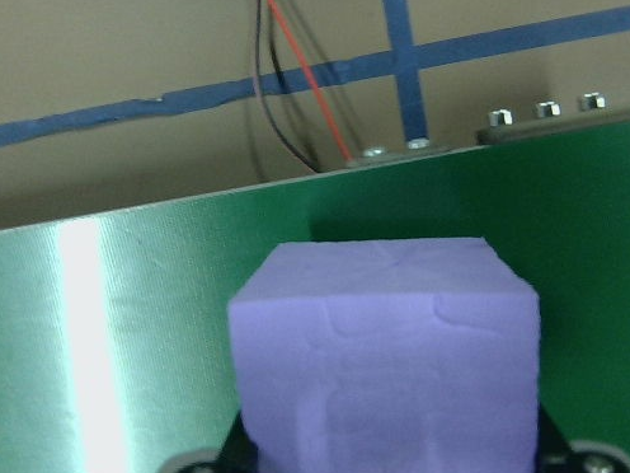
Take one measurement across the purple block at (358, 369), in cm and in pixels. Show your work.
Physical span ≈ 6.3 cm
Edge pixels: (236, 369), (537, 369)
Span in pixels = 537 − 236 = 301 px
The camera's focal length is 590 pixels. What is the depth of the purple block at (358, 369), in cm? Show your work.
Distance = focal length × physical span / span in pixels = 590 × 6.3 / 301 = 12.3 cm
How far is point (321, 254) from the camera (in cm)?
15.9
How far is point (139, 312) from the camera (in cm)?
19.5
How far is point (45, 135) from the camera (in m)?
0.269
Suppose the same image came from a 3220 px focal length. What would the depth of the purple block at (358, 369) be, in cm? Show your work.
Distance = focal length × physical span / span in pixels = 3220 × 6.3 / 301 = 67.4 cm
